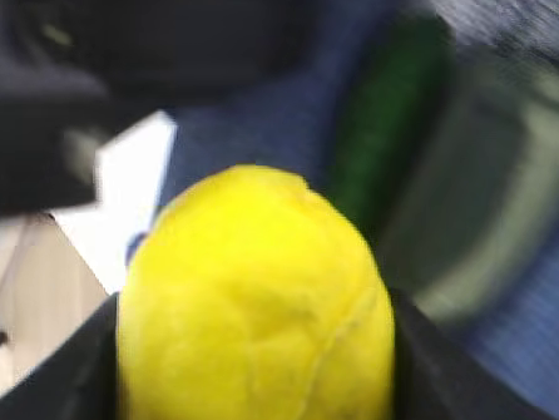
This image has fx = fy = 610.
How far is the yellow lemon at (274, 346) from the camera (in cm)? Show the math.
True span ≈ 4.4 cm
Edge pixels: (118, 346), (392, 346)
Apparent span = 392 - 118 = 274 px
Distance from the camera = focal length * true span / apparent span = 610 * 4.4 / 274 = 9.8 cm
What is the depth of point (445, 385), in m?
0.084
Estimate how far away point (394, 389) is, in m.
0.101
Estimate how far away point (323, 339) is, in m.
0.092
